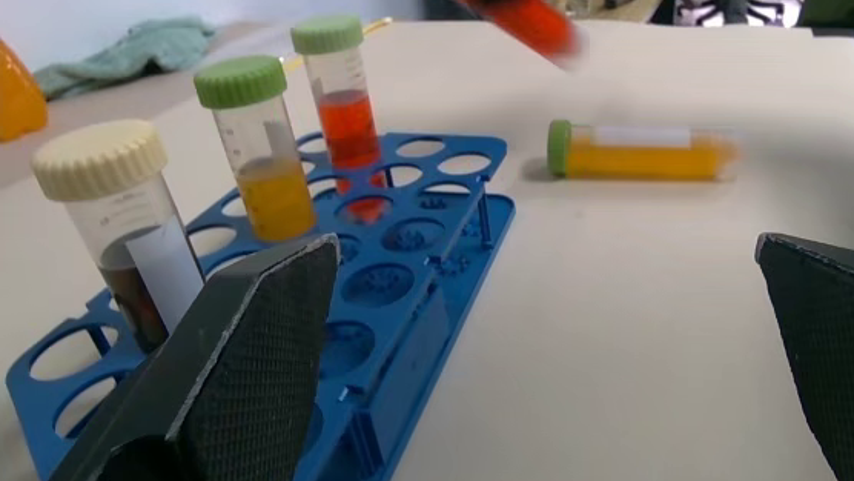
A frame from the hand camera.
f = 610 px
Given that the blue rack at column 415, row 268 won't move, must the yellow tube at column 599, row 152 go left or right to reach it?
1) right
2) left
2) left
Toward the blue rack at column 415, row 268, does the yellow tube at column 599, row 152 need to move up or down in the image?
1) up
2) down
2) down
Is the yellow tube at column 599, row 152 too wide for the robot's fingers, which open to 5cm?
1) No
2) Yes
1) No
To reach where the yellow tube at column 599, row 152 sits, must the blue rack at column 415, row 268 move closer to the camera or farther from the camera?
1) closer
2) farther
2) farther
